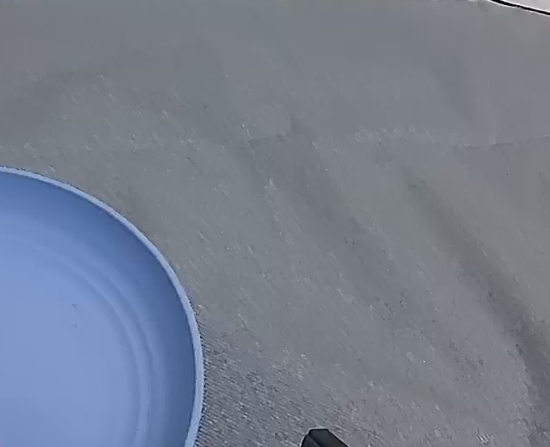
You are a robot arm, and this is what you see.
Q1. How far away from the viewer does the spot at pixel x=306, y=136 sit?
A1. 350 millimetres.

Q2. In this picture, how far from the camera is the spot at pixel x=547, y=40?
A2. I'd say 550 millimetres.

Q3. Need to know how much deeper the spot at pixel x=134, y=108 is than the spot at pixel x=459, y=399.
A3. by 102 millimetres

Q4. Report the point-to-point distance between the spot at pixel x=134, y=108 and the spot at pixel x=447, y=149.
A4. Around 183 millimetres.

Q5. How far away does the spot at pixel x=447, y=149 sit from the point where this was shot?
A5. Roughly 371 millimetres.

Q6. Q: distance between the spot at pixel x=306, y=136 and the spot at pixel x=158, y=175?
A6. approx 89 millimetres

